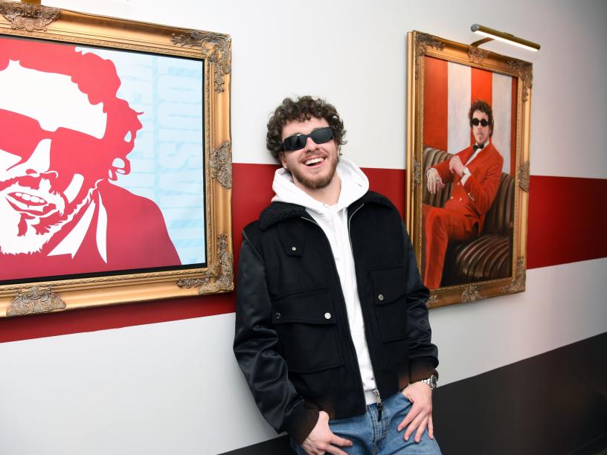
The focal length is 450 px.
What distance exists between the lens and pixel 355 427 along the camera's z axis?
1381 millimetres

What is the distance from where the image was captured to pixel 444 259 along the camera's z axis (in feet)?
6.61

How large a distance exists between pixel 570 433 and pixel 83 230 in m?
2.93

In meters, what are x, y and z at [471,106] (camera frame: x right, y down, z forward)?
(0.77, -0.55, 2.05)

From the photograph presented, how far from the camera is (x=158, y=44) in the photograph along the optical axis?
4.44ft

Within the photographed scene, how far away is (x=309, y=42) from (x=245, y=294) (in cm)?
94

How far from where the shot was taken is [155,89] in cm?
136

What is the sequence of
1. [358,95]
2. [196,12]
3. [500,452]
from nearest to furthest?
1. [196,12]
2. [358,95]
3. [500,452]

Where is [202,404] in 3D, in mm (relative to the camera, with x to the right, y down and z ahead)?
(-336, 592, 1495)

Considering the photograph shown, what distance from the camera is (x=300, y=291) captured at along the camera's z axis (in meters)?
1.38

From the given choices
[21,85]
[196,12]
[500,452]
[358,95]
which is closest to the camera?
[21,85]

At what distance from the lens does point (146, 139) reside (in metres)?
1.36

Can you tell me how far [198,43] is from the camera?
141 centimetres

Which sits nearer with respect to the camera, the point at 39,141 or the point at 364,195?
the point at 39,141

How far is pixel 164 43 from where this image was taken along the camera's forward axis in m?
1.36

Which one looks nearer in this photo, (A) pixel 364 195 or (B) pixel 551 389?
(A) pixel 364 195

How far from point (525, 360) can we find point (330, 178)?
1.72 meters

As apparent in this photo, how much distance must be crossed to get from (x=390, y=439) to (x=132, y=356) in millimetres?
860

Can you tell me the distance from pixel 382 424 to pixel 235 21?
4.57ft

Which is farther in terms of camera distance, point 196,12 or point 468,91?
point 468,91

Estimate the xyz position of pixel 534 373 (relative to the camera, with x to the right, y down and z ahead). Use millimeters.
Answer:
(1288, 815, 2499)

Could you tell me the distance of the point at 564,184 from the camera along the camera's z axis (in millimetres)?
2543

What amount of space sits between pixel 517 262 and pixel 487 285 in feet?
0.86
